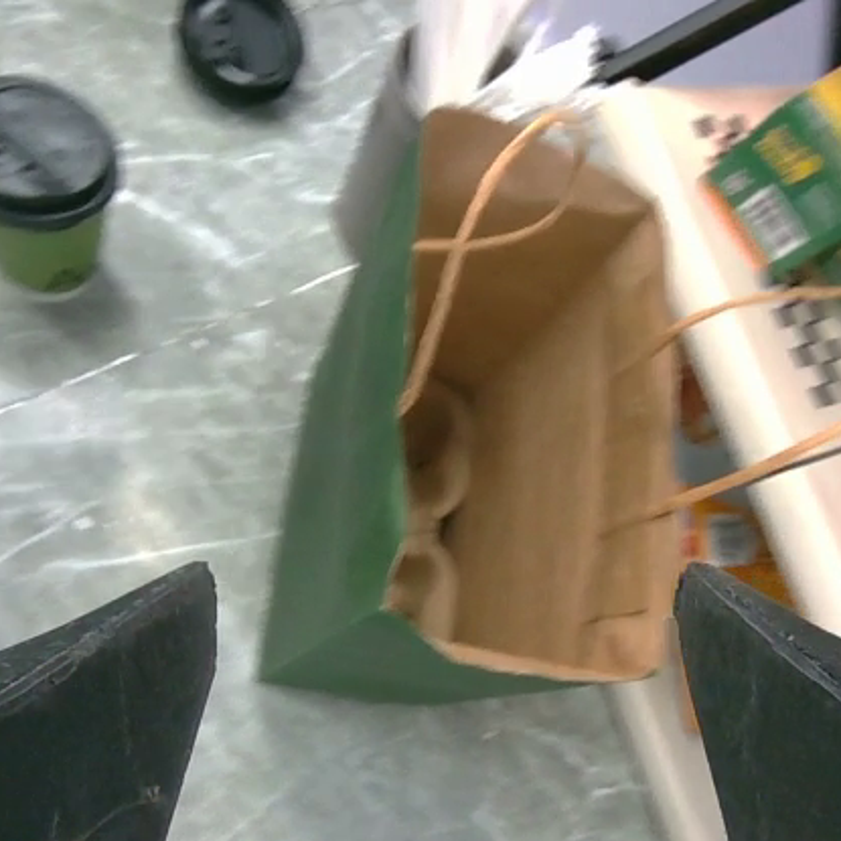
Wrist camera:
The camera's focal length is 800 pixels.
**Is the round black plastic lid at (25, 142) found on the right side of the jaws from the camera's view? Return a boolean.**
False

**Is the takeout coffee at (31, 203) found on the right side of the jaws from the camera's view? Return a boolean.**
False

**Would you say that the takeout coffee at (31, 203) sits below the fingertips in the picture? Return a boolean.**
False

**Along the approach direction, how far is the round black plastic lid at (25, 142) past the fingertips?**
0.32 metres

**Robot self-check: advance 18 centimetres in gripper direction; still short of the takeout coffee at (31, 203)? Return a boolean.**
True

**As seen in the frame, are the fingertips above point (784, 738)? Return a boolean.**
True

